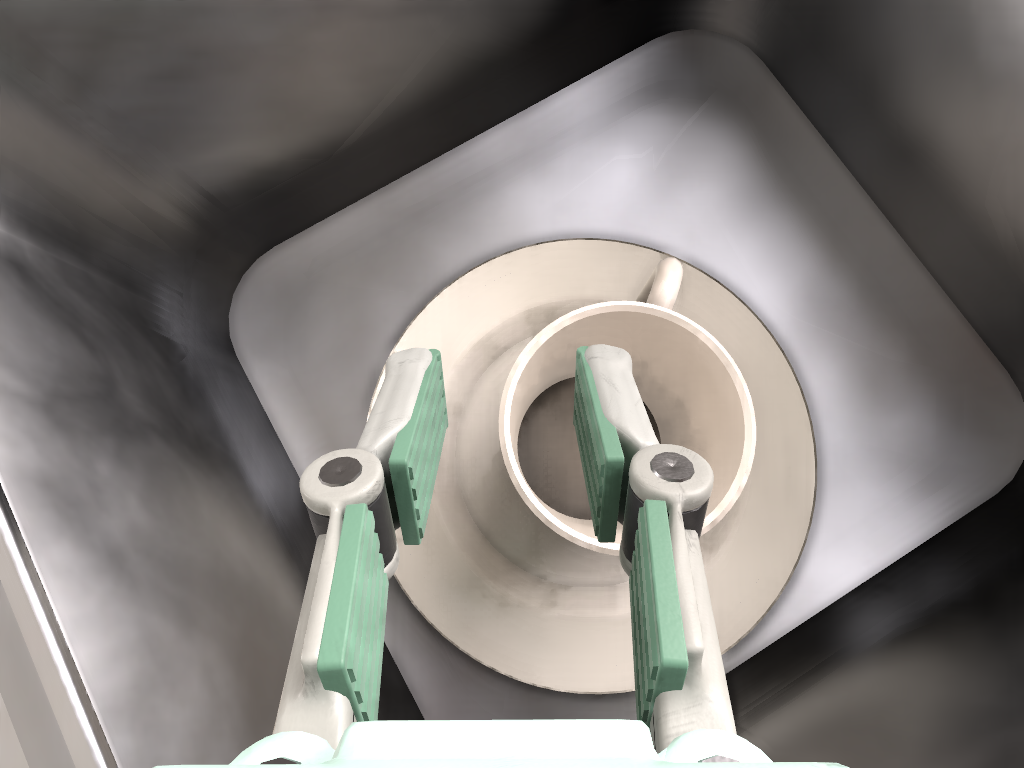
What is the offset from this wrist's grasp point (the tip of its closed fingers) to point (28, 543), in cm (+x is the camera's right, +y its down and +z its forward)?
(-12.4, 3.3, 0.7)

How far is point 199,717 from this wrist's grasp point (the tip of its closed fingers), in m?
0.131

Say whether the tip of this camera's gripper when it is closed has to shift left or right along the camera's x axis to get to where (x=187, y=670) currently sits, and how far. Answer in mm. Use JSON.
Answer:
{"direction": "left", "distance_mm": 98}

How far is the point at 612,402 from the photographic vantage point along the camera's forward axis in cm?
11.9

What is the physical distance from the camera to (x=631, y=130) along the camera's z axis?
0.356 meters

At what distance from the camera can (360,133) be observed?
30.5 cm

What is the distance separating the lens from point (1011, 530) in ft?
0.910

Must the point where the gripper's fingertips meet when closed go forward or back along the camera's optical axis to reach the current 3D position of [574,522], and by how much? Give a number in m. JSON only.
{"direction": "forward", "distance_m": 0.120}

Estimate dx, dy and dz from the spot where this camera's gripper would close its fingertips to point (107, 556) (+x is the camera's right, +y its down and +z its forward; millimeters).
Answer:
(-120, 43, 29)

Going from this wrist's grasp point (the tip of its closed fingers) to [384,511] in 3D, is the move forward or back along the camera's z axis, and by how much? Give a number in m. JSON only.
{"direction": "back", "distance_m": 0.031}

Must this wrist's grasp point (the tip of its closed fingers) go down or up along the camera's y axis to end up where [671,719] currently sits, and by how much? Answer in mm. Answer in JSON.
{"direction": "down", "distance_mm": 35}

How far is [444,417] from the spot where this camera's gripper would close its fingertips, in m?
0.021

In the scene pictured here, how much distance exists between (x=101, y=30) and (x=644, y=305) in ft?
0.711

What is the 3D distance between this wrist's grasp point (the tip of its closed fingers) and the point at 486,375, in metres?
0.188

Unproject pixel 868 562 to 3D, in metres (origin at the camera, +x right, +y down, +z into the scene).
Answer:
(0.193, 0.097, 0.300)

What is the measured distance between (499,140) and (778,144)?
0.177 m

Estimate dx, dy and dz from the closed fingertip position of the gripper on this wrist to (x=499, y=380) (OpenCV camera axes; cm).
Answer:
(-0.7, -1.1, 18.7)

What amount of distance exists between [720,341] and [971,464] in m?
0.157

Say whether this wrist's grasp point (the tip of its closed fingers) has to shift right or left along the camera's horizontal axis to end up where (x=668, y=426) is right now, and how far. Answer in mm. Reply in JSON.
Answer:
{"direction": "right", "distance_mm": 83}

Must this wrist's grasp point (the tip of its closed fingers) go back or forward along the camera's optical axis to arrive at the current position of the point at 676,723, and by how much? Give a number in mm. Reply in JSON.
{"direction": "back", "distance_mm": 64}
